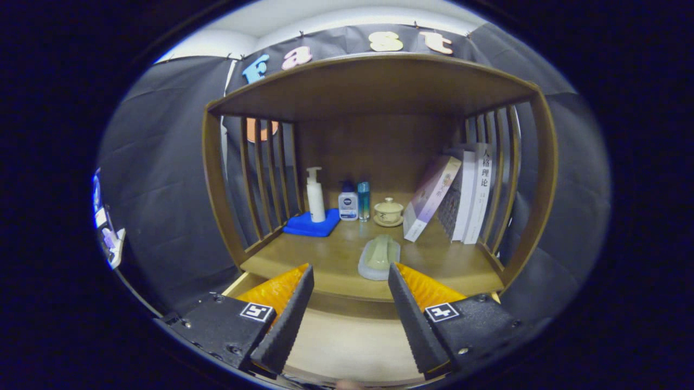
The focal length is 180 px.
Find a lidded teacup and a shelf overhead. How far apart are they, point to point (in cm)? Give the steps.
Lidded teacup: at (389, 212), depth ≈ 46.4 cm
Shelf overhead: at (374, 81), depth ≈ 21.3 cm
Difference in the image plane ≈ 25.6 cm
Depth difference = 46.4 - 21.3 = 25.1 cm
Straight-line distance = √(difference in the image plane² + depth difference²) = √(25.6² + 25.1²) = 35.9 cm
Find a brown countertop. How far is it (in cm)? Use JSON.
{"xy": [336, 254], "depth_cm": 37.2}
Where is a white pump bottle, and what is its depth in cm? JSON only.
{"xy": [315, 195], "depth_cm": 50.0}
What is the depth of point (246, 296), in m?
0.08
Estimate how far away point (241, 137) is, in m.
0.31
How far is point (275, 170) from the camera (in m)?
0.47
